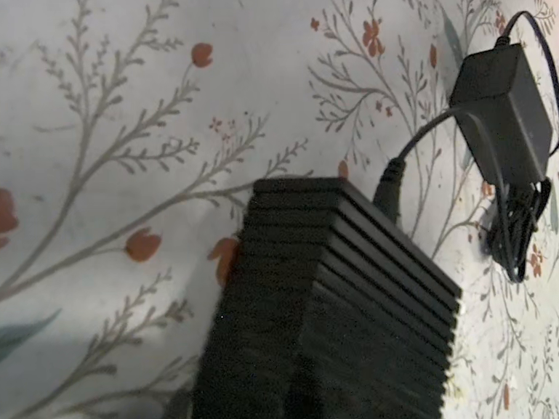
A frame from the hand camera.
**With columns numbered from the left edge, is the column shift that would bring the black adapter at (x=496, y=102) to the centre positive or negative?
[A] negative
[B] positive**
A

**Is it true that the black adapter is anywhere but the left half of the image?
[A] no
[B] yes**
B

